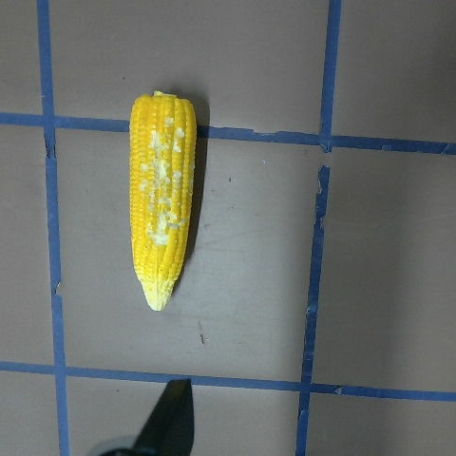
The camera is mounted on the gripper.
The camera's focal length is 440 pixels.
Input: Tell me how wide the corn located at (163, 121) is. In cm, please.
Output: 4.7
Input: If you measured the corn located at (163, 121) with a tape, what would you get along its longest side in cm?
Output: 18.0
